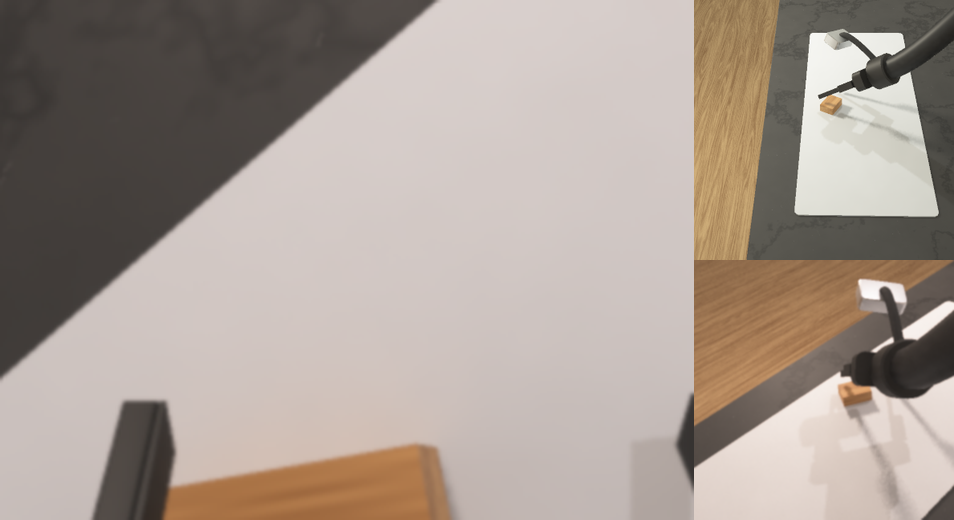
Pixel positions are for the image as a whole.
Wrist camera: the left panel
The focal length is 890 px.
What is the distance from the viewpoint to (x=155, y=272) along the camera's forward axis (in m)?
0.172

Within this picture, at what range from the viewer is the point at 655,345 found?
146mm

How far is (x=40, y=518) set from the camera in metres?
0.167

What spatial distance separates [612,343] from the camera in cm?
14.8

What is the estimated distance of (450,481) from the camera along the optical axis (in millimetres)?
150

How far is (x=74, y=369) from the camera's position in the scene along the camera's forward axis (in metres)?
0.172

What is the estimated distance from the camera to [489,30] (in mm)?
166

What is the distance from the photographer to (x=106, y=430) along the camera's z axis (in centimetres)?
16.8
